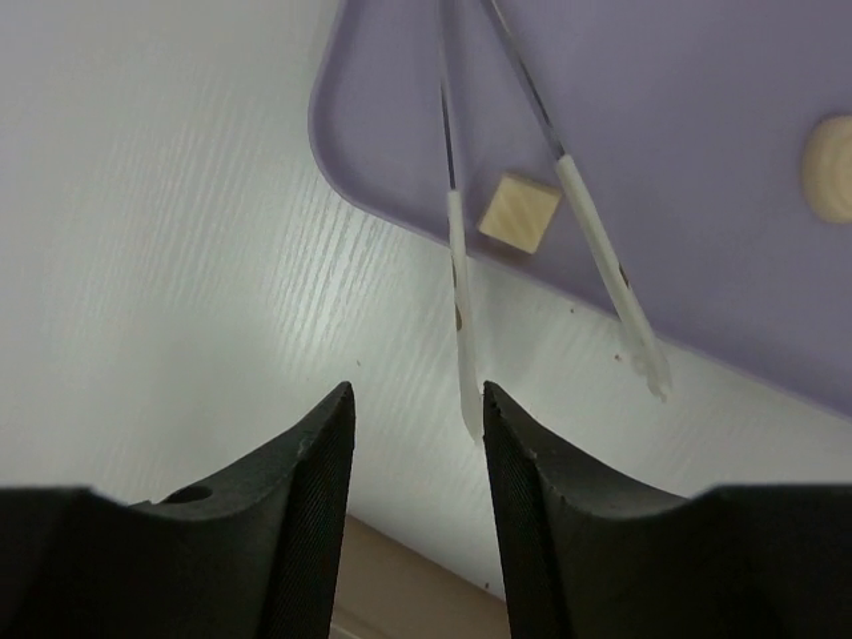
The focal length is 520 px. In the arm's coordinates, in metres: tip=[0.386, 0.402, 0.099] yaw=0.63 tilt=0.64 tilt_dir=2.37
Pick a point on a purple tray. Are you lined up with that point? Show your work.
Purple tray: pixel (687, 105)
Spot straight below the gripper: (441, 322)
Error right in the image: about 0.093 m
Error up in the image: about 0.087 m
Image right, in the arm's axes = (cos(yaw), sin(yaw)) = (cos(0.63), sin(0.63)) = (0.808, 0.589)
Image up, in the arm's axes = (-sin(yaw), cos(yaw)) = (-0.589, 0.808)
Move = error right * image right + error up * image up = 0.093 * (0.808, 0.589) + 0.087 * (-0.589, 0.808) = (0.024, 0.125) m
New position = tip + move = (0.386, 0.402) + (0.024, 0.125) = (0.410, 0.527) m
Distance to move = sqrt(0.024^2 + 0.125^2) = 0.127 m
Lined up (within 0.02 m)? 0.127 >= 0.02, so no
